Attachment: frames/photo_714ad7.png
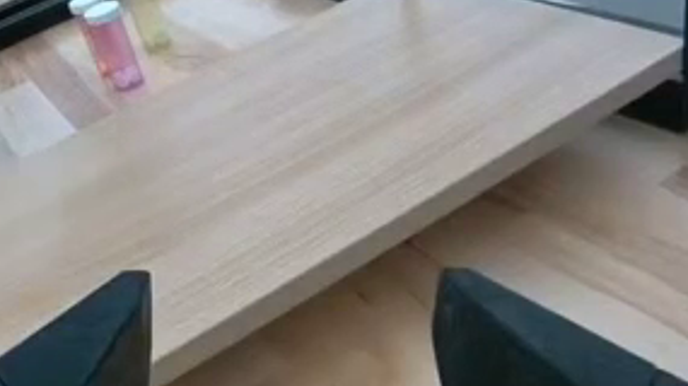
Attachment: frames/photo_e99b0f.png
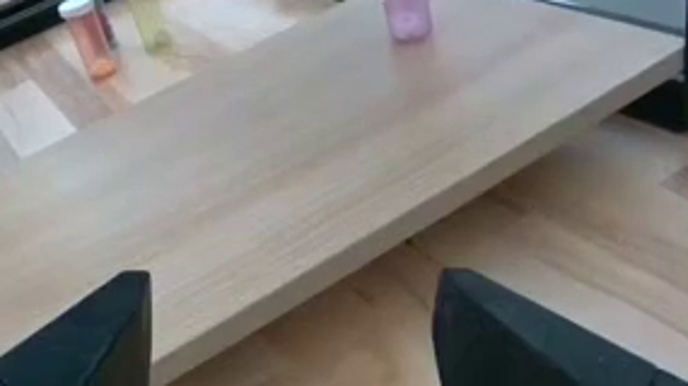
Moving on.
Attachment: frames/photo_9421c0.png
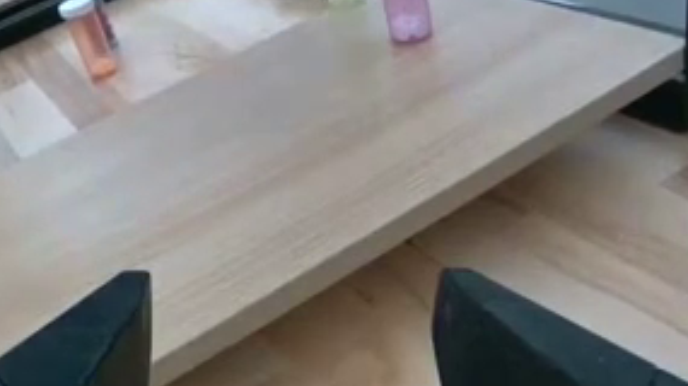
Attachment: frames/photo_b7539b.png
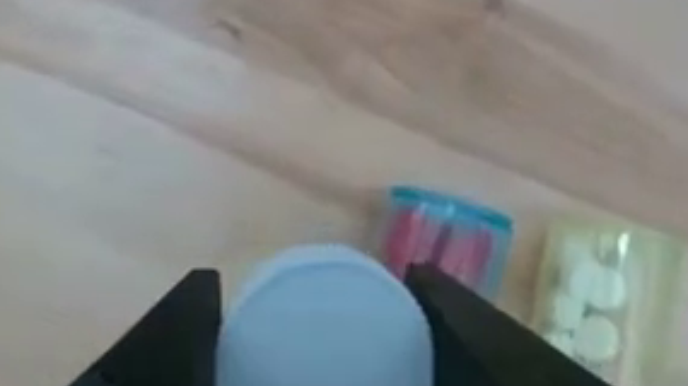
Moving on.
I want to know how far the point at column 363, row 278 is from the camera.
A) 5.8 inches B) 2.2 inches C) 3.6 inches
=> C
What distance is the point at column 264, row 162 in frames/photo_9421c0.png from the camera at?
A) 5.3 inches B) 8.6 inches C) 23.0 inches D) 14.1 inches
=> D
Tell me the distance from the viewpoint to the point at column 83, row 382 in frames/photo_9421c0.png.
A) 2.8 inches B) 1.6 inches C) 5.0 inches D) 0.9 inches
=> A
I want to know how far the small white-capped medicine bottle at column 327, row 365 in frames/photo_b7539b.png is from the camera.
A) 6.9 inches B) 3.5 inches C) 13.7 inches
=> B
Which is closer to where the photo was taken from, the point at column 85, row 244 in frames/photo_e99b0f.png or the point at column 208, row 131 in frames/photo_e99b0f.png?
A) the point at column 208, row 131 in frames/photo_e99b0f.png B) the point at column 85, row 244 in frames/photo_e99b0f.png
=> B
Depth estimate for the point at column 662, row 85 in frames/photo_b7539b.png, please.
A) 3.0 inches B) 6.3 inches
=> B
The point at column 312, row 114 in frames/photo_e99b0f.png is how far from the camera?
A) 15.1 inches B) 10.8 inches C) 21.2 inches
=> A
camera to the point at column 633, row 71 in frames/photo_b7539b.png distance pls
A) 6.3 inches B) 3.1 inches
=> A
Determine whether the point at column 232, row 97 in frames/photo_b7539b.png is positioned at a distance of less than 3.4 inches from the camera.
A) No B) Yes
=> A
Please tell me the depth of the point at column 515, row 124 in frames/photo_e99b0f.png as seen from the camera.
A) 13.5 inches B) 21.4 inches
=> A
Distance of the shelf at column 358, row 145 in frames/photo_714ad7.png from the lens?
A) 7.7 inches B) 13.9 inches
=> B
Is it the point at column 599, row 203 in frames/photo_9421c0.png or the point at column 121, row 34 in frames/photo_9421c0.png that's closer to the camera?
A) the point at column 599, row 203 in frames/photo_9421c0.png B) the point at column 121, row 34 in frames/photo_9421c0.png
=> A
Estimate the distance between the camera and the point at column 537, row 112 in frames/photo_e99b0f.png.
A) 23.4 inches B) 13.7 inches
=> B
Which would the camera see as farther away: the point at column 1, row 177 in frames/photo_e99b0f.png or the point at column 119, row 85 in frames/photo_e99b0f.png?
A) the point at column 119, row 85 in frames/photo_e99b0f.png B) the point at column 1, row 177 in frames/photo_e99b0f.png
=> A
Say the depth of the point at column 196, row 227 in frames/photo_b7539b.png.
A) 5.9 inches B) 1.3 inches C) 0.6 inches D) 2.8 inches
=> A
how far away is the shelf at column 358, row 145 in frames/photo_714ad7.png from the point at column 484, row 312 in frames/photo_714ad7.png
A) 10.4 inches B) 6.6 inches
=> A
